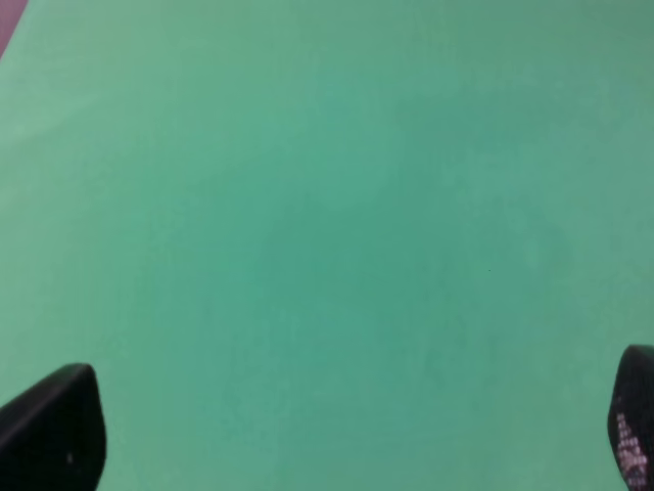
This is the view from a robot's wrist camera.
dist the spot at [21, 258] to the spot at [420, 135]?
Options: 14.2 cm | 26.0 cm

26.0 cm

Estimate depth: the spot at [416, 458].
Options: 57.5 cm | 32.8 cm

32.8 cm

between the spot at [420, 135] and the spot at [213, 292] which is further from camera
Options: the spot at [420, 135] | the spot at [213, 292]

the spot at [420, 135]

What's the depth of the spot at [611, 148] in this frame?
Options: 42.5 cm | 64.6 cm | 98.2 cm

42.5 cm

How far does the camera sit from the spot at [21, 258]?
Options: 51.6 cm | 36.6 cm

36.6 cm

